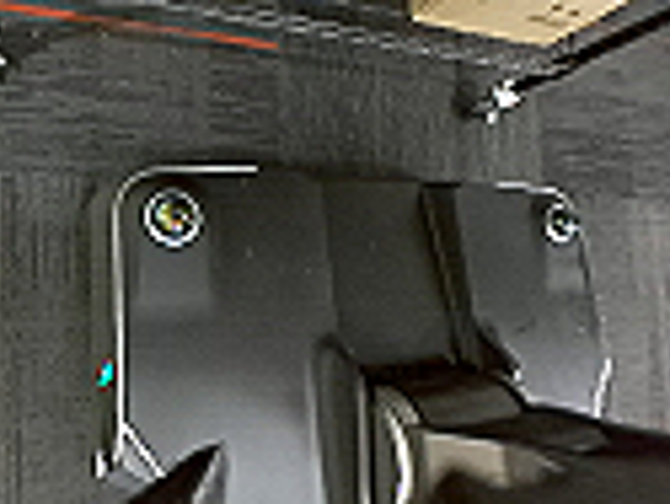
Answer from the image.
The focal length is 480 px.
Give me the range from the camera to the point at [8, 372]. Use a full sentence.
Along the camera's viewing axis, the point at [8, 372] is 0.611 meters out.
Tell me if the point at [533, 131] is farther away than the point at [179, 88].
yes
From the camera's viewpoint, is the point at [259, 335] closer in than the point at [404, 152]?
yes
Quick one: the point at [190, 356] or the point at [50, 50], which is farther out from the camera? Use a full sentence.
Of the point at [50, 50] and the point at [190, 356], the camera is farther from the point at [50, 50].
